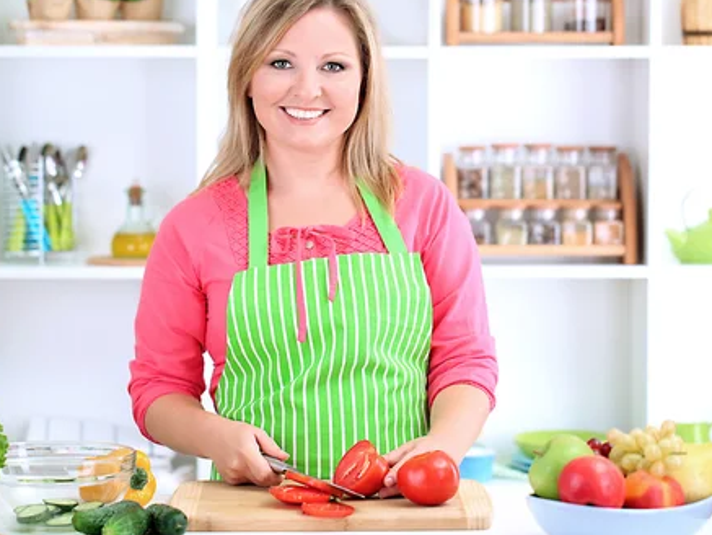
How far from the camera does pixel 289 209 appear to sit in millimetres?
2253

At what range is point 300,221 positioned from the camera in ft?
7.37

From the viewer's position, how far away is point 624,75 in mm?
3847

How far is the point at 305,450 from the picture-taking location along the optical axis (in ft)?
7.14

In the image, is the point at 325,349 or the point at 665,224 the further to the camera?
the point at 665,224

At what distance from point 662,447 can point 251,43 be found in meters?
0.89

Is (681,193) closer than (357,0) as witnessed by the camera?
No

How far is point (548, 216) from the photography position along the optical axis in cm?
374

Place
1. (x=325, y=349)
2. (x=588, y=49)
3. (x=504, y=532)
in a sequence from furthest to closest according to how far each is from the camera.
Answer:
1. (x=588, y=49)
2. (x=325, y=349)
3. (x=504, y=532)

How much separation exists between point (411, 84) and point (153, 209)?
0.79 meters

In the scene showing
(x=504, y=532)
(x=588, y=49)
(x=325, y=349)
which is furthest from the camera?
(x=588, y=49)

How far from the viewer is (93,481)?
6.03 ft

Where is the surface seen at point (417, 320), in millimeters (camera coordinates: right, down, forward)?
(99, 84, 2207)

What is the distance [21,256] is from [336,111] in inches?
70.7

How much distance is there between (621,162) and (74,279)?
155cm

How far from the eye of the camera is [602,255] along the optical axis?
3.73m

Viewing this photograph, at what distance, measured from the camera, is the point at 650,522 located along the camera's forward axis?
64.0 inches

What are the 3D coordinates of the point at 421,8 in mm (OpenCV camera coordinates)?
(179, -711, 3805)

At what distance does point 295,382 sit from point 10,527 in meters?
0.53

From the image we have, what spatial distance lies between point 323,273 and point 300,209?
12 cm

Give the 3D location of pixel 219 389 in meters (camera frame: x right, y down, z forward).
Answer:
(-0.23, 0.20, 2.29)

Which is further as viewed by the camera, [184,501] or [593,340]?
[593,340]

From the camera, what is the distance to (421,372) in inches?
87.5
